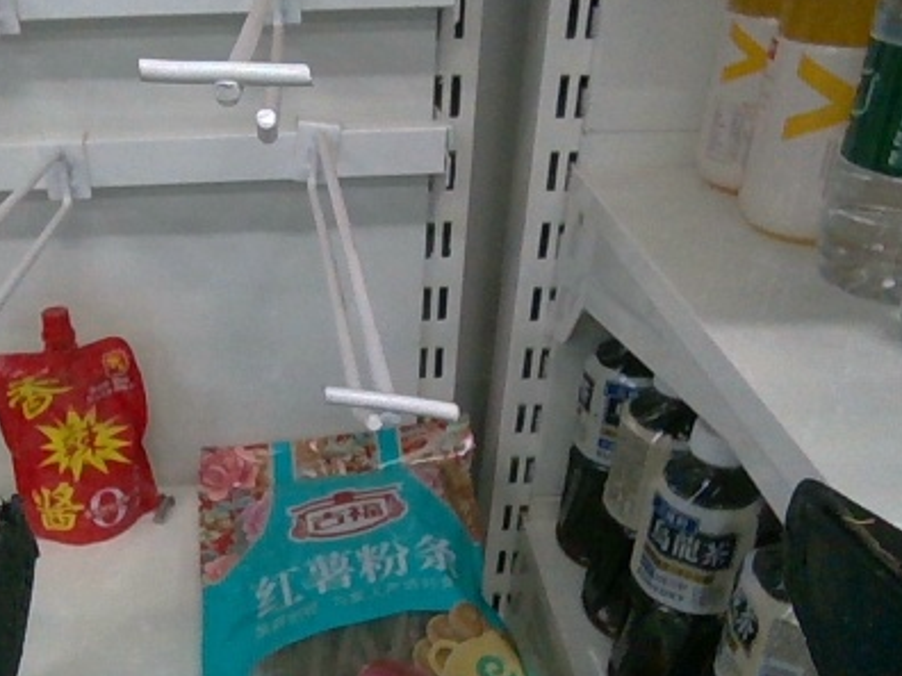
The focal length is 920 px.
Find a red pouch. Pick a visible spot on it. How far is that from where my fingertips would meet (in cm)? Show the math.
Where the fingertips would meet: pixel (398, 544), depth ≈ 10.0 cm
Red pouch: pixel (69, 404), depth ≈ 59.5 cm
Ahead = object depth - fingertip depth = 59.5 - 10.0 = 49.5 cm
Right of the fingertips ≈ -17.1 cm
Down from the fingertips ≈ 2.1 cm
Straight-line distance = √(ahead² + right² + down²) = √(49.5² + (-17.1)² + 2.1²) = 52.4 cm
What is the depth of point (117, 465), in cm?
62.4
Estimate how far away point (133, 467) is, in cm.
63.2
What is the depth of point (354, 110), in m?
0.560
